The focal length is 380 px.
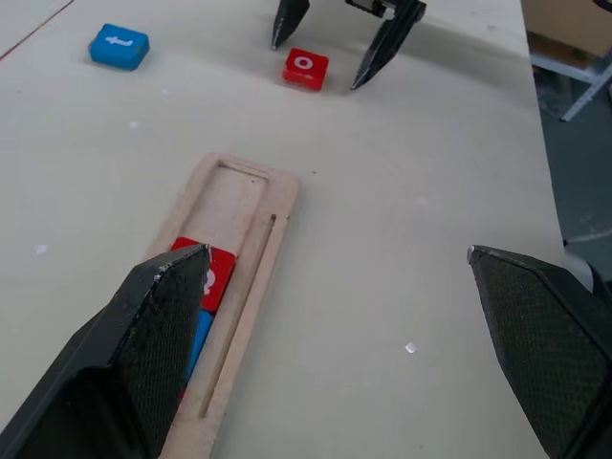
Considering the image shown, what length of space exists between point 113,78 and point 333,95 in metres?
0.149

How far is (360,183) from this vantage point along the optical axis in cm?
22.7

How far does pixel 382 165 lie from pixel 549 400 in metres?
0.183

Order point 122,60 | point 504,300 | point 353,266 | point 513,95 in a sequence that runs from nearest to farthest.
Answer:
point 504,300 < point 353,266 < point 122,60 < point 513,95

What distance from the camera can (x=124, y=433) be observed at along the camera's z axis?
62 mm

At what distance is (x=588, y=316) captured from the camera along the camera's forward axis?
0.062 metres

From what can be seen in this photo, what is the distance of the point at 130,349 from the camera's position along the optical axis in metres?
0.060

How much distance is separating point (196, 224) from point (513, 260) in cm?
15.4

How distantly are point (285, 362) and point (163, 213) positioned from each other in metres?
0.099

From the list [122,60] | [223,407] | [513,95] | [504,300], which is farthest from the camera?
[513,95]

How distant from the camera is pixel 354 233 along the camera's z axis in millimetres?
206

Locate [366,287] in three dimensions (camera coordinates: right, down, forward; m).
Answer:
(0.031, 0.029, 0.191)

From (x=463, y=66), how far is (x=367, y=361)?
0.275 metres

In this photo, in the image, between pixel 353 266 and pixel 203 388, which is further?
pixel 353 266

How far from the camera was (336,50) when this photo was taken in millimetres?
304

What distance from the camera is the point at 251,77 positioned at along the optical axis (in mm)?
266

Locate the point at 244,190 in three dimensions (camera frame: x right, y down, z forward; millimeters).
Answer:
(-34, -22, 210)

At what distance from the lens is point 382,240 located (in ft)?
0.680

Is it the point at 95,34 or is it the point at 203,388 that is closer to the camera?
the point at 203,388

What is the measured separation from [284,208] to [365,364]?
8.9 centimetres

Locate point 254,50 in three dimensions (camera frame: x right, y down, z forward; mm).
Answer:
(-38, -138, 285)

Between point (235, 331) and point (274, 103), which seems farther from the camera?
point (274, 103)

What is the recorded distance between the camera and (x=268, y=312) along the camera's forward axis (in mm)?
175
